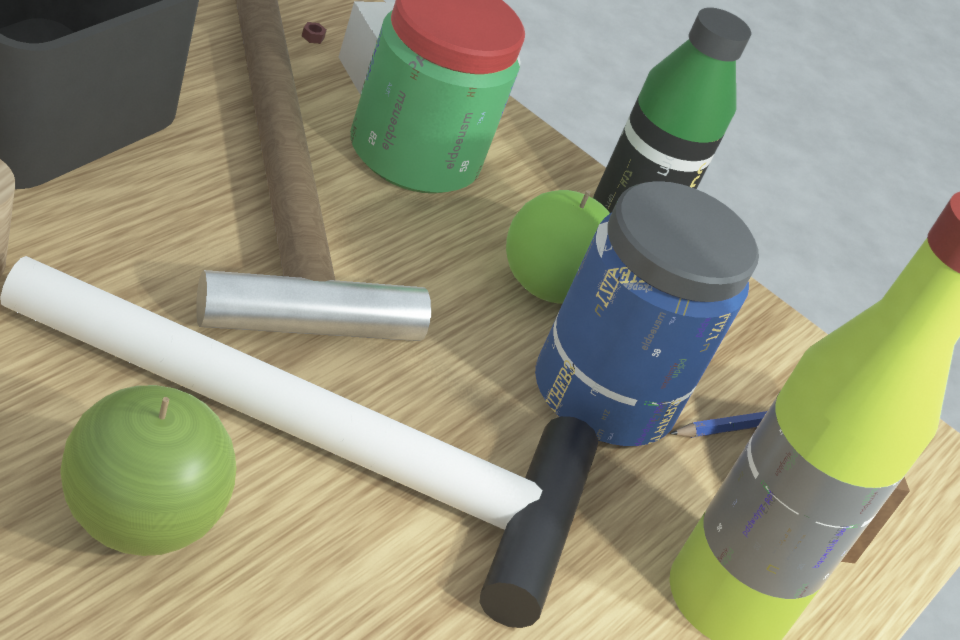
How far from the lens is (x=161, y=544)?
573mm

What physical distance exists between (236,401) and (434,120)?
0.700 feet

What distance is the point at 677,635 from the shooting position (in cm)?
65.4

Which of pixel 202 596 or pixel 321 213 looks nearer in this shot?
pixel 202 596

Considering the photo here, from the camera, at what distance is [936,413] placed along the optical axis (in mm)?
575

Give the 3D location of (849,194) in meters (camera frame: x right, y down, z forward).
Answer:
(0.561, -0.191, 2.244)

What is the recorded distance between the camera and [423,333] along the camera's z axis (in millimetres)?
728

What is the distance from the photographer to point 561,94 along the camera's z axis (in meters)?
2.204

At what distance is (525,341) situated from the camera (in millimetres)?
766

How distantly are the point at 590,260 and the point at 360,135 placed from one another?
195 mm

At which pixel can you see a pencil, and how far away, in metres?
(720, 425), 0.753 metres

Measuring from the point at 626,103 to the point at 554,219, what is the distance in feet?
4.976

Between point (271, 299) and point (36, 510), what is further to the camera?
point (271, 299)

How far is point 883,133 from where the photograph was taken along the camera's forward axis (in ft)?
7.924

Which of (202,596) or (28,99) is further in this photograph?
(28,99)

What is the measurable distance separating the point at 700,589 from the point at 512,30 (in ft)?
1.049

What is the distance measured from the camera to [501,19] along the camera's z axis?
80.0cm

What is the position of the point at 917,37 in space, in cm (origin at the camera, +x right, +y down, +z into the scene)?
(80.5, -52.0, 271.9)
